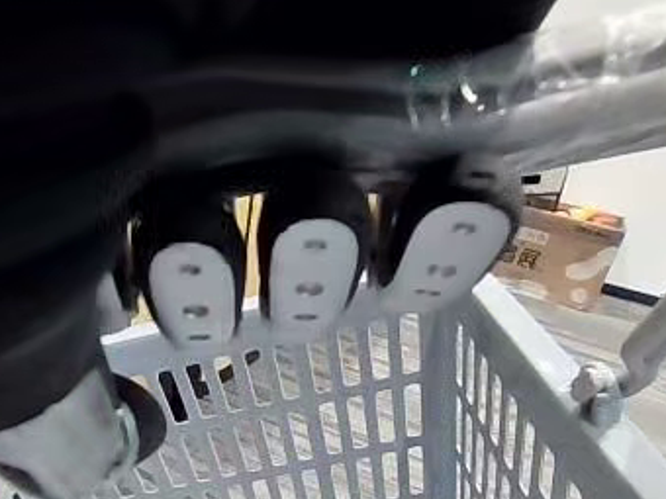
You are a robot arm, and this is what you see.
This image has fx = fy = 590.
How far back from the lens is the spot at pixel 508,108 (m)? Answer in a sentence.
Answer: The spot at pixel 508,108 sits 0.080 metres from the camera.
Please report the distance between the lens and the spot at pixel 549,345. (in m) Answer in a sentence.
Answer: The camera sees the spot at pixel 549,345 at a depth of 0.211 metres.
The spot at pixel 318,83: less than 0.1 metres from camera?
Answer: yes
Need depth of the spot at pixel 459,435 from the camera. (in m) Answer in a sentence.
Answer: The distance from the camera to the spot at pixel 459,435 is 0.296 metres.
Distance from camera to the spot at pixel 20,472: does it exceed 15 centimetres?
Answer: no
